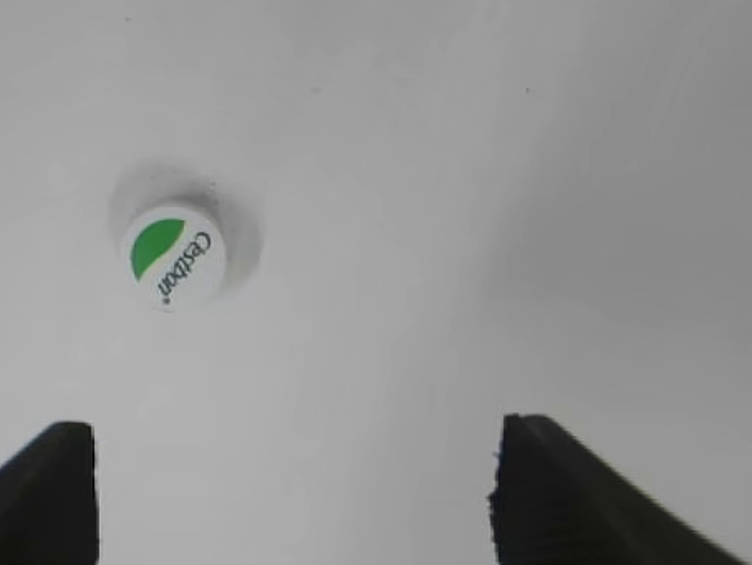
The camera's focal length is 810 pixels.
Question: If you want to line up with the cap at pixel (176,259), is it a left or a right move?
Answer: Left.

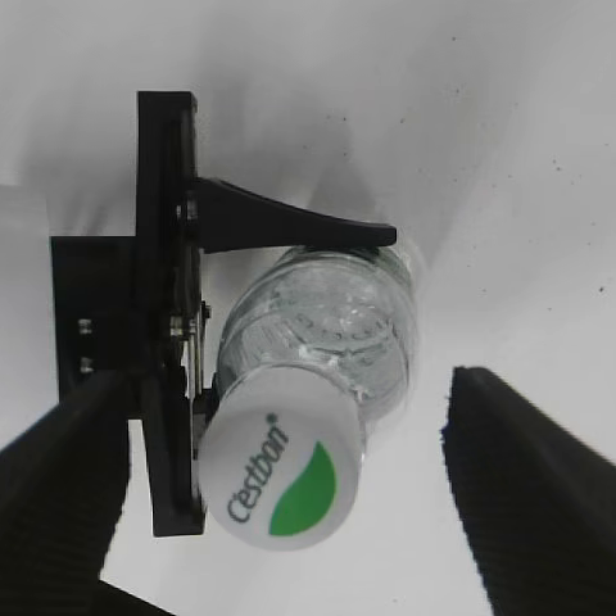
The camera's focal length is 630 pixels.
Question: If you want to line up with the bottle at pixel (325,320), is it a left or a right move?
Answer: Right.

